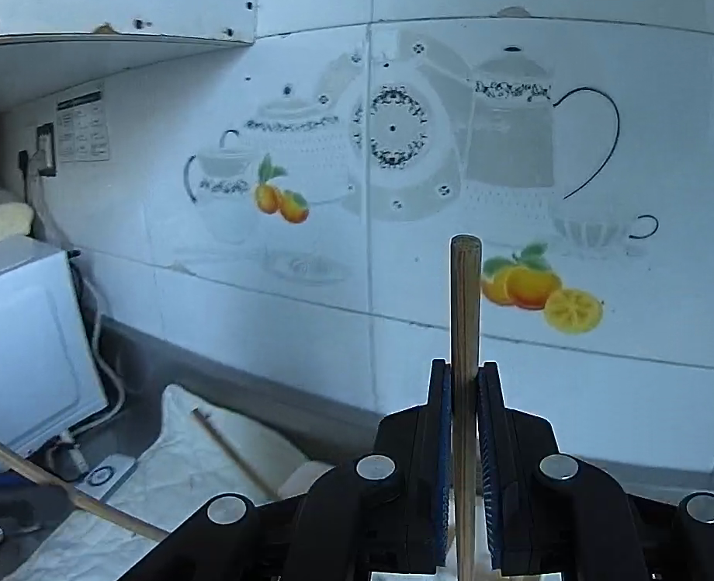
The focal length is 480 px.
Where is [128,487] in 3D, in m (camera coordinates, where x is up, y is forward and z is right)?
(-0.241, 0.508, -0.293)

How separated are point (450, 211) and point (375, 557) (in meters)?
0.319

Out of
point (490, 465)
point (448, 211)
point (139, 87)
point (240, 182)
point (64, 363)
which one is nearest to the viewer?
point (490, 465)

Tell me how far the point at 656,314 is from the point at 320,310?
30.1cm

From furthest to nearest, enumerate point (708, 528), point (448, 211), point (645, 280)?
point (448, 211) > point (645, 280) > point (708, 528)

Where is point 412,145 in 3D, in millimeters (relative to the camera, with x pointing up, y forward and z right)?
(113, 360, 41)

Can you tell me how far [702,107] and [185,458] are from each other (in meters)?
0.654

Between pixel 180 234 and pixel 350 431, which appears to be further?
pixel 180 234

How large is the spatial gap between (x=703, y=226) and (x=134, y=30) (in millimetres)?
438

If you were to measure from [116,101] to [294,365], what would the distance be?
0.407 m

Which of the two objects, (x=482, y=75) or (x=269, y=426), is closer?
(x=482, y=75)

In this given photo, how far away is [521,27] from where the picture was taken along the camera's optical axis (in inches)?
11.30

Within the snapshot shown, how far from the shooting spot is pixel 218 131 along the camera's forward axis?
0.456 metres

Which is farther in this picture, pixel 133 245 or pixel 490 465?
pixel 133 245

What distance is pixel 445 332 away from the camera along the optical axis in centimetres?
40.3

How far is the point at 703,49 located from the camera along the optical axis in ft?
0.743

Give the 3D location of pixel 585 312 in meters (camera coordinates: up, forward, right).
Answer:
(-0.019, 0.335, 0.173)

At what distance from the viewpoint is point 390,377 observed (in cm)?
45.1

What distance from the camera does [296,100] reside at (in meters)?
0.399

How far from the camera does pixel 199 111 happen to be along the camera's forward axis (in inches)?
18.18

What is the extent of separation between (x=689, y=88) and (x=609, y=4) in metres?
0.081

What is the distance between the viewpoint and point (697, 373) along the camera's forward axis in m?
0.303

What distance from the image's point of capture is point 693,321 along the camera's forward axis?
0.959ft
